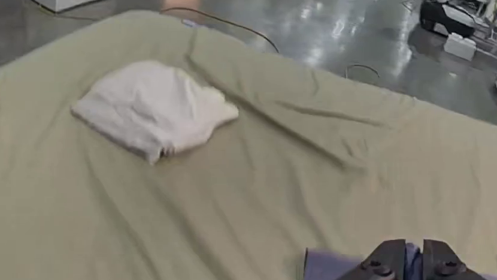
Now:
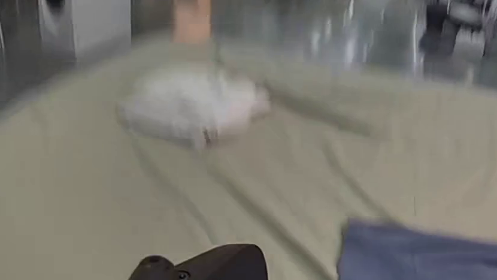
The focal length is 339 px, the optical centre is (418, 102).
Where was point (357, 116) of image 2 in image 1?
[331, 139]
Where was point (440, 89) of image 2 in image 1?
[425, 112]
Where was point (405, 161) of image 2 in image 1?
[376, 205]
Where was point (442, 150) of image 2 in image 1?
[418, 194]
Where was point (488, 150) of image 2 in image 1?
[467, 196]
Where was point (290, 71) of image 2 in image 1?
[266, 72]
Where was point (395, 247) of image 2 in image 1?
out of view
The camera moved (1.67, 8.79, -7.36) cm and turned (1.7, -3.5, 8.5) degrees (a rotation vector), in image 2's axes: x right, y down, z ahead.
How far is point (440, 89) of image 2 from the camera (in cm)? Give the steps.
Match in image 1: (425, 112)
Lens distortion: small
Without the rotation = (425, 112) rotated by (-1.7, 3.5, -8.5) degrees = (448, 119)
Shift in y = 119 - 89 = 30 px
Pixels from centre = 119 - 102 = 17 px
Depth = (focal length * move down - pixels from centre * move ahead) / shift = (339 * 8.79 - 17 * (-7.36)) / 30 = (2979.81 - (-125.12)) / 30 = 3104.93 / 30 = 103.5 cm
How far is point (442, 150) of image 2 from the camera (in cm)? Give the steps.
Match in image 1: (418, 194)
Lens distortion: small
Without the rotation = (418, 194) rotated by (-1.7, 3.5, -8.5) degrees = (453, 203)
Shift in y = 203 - 150 = 53 px
Pixels from centre = 203 - 102 = 101 px
Depth = (focal length * move down - pixels from centre * move ahead) / shift = (339 * 8.79 - 101 * (-7.36)) / 53 = (2979.81 - (-743.36)) / 53 = 3723.17 / 53 = 70.2 cm
